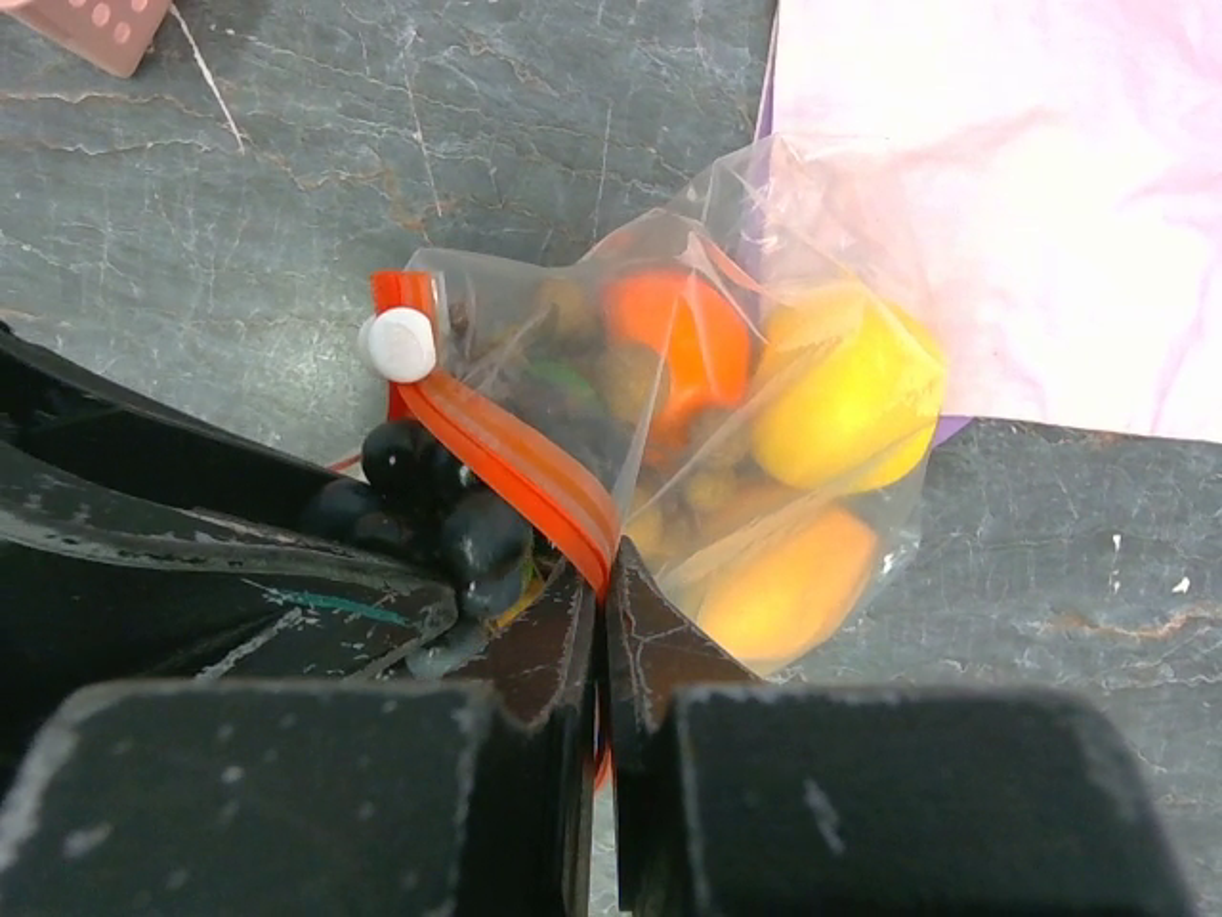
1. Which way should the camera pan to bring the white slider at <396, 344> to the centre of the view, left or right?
left
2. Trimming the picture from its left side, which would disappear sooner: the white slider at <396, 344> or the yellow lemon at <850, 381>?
the white slider
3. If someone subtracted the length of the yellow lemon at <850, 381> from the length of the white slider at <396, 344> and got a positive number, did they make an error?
yes
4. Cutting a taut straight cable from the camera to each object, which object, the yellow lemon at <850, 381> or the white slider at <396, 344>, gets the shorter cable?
the white slider
